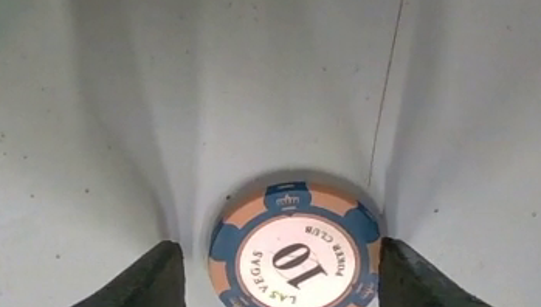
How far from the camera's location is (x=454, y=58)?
131 millimetres

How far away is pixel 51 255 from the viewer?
0.496 feet

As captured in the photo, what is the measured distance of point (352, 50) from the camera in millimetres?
131

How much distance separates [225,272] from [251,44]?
0.168 feet

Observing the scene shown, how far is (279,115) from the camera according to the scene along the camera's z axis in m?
0.136

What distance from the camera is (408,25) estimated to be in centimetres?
12.8

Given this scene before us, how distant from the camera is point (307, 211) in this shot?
143 mm

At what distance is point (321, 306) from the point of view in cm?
15.3

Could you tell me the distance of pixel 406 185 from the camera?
0.470 feet

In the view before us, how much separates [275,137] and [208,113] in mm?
14

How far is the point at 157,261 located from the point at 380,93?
0.181 feet

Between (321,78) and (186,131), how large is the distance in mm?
30

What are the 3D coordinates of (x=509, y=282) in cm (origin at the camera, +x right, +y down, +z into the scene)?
(5.6, 3.1, 15.5)

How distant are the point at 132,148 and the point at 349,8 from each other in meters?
0.052

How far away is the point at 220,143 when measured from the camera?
5.48 inches

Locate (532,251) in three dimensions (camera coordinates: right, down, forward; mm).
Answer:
(60, 23, 151)

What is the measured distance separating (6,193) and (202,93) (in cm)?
4.9

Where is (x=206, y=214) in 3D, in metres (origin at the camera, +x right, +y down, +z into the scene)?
(-0.014, 0.014, 0.147)
